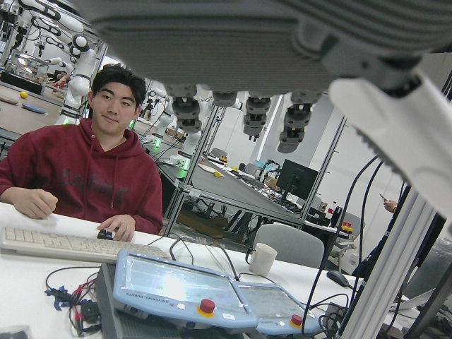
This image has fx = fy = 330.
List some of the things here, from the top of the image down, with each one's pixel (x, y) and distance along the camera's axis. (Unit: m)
- beige keyboard: [37, 244]; 0.772 m
- grey chair: [293, 245]; 1.583 m
- white mug: [263, 257]; 1.200 m
- black computer mouse: [337, 277]; 1.529 m

